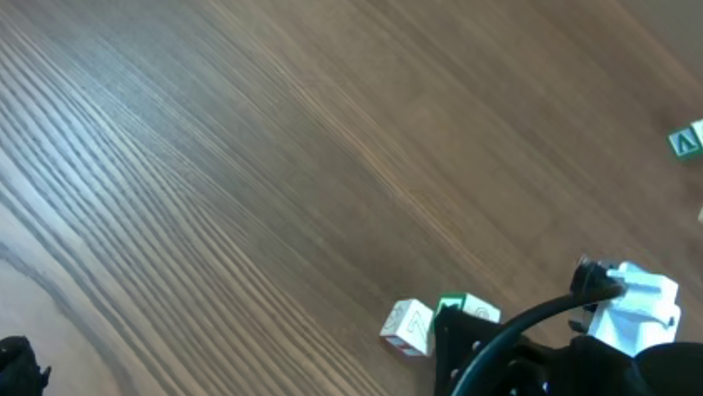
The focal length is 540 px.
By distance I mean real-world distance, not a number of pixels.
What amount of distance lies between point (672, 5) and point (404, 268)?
0.427 meters

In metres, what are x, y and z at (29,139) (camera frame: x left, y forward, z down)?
(0.222, 0.352, -0.040)

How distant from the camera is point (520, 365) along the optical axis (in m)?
0.272

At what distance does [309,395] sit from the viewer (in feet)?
1.245

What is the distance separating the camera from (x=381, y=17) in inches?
19.37

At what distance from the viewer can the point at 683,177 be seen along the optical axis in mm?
576

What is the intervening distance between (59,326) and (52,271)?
1.40 inches

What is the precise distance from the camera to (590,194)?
0.524 meters

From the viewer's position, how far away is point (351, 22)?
1.566 ft

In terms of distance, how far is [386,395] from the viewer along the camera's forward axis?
400 mm

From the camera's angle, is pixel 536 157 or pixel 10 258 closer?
pixel 10 258

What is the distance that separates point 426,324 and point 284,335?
101 millimetres

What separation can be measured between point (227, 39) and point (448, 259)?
253mm

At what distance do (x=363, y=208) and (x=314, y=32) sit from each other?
158mm

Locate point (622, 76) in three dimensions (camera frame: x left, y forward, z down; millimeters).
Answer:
(-281, 585, -128)

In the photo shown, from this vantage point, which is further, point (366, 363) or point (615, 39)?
point (615, 39)

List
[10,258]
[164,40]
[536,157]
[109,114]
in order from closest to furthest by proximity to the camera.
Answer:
[10,258] → [109,114] → [164,40] → [536,157]

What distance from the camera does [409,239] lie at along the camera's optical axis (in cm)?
44.1

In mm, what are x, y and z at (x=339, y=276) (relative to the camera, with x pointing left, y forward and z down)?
(10, 410, 58)

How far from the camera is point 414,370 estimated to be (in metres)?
0.413

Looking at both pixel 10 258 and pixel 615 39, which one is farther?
pixel 615 39

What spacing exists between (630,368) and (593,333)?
207 millimetres

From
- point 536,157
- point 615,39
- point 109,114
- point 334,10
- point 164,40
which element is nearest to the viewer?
point 109,114
